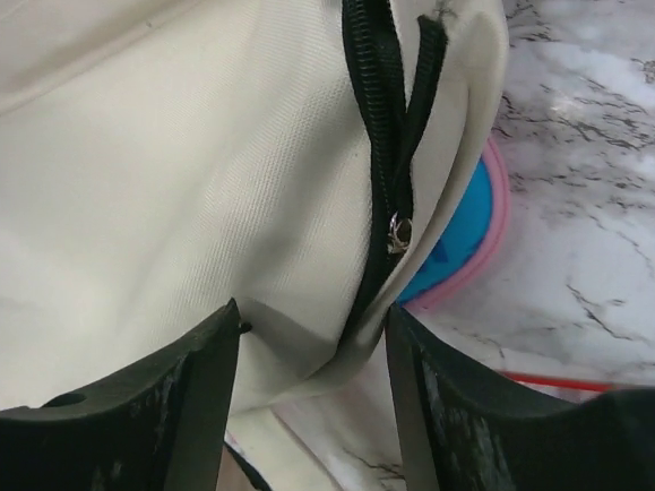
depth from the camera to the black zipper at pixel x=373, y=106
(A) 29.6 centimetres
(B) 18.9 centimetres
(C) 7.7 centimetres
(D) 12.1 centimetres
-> D
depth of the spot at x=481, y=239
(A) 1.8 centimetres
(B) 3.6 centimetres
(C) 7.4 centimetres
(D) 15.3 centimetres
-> D
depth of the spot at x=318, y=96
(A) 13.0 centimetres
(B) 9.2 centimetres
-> A
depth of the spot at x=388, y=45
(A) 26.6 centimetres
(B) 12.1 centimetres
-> B
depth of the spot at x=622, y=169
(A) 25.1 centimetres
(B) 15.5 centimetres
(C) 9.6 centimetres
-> B
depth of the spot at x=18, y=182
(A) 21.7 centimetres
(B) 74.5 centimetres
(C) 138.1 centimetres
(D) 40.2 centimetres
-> A
